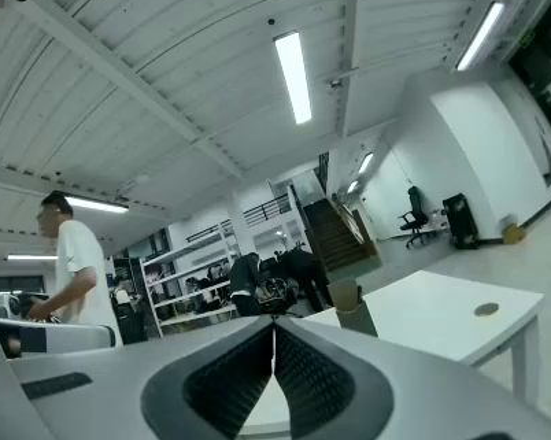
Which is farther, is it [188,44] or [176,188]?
[176,188]

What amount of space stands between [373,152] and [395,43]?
2996mm

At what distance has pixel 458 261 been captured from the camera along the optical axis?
245.4 cm

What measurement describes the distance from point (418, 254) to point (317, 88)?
3.38 meters

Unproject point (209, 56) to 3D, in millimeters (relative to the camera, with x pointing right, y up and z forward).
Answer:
(-616, 1521, 1580)

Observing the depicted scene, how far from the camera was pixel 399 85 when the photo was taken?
9.034 ft

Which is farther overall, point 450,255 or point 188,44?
point 450,255

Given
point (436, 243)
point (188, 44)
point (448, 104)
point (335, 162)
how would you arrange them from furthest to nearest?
point (335, 162) > point (436, 243) > point (448, 104) > point (188, 44)

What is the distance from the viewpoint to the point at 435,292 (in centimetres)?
51.8

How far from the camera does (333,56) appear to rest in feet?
6.56

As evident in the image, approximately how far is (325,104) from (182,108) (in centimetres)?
202.6

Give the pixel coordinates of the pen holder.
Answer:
[351,307]

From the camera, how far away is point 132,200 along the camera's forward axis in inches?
133.05

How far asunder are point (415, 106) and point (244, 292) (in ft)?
12.86

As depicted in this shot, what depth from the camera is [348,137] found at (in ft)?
12.09

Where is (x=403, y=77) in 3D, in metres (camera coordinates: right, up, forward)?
(2.019, 2.237, 2.566)

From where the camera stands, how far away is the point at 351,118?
3.35 metres

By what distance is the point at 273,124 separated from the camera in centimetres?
292.5
